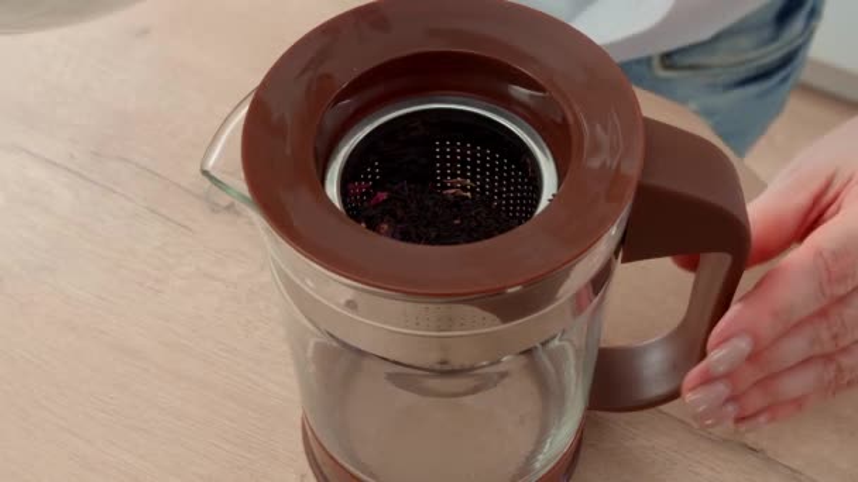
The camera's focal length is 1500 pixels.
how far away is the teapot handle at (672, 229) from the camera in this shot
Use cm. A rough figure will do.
Approximately 45 cm
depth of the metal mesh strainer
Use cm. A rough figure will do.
Approximately 48 cm
